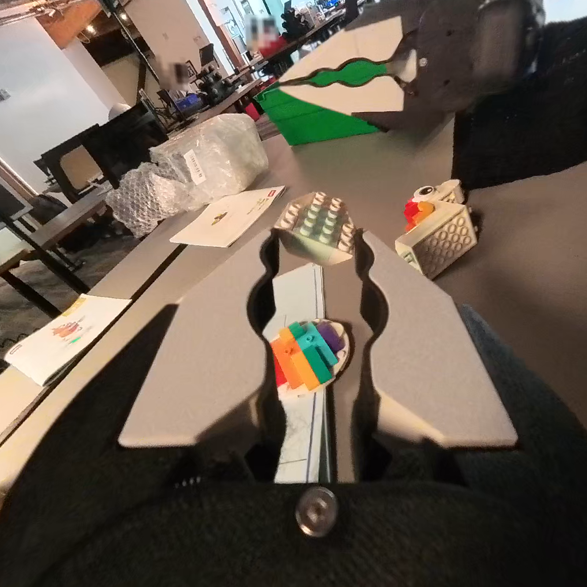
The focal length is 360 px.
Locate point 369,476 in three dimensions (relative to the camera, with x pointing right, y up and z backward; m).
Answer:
(0.037, -0.085, -0.172)

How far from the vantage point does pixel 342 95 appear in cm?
26.6

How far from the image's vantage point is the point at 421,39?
0.761 ft

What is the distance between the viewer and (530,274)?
7.91 inches

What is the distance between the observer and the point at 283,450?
191 millimetres

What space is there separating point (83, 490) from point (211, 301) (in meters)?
0.05

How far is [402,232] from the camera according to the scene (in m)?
0.29

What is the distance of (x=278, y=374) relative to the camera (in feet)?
0.74

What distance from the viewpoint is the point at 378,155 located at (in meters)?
0.43

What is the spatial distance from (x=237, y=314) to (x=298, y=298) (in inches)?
8.11

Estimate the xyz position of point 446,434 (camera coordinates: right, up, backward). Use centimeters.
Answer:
(2.8, -2.5, -6.4)

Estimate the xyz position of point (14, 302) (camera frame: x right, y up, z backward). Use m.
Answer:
(-3.044, -0.070, -4.200)

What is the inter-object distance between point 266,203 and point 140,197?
0.871ft

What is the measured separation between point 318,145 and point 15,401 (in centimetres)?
52.5

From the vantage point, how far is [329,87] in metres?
0.27

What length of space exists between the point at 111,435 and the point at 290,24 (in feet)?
16.37

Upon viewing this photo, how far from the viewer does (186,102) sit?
4.15 metres
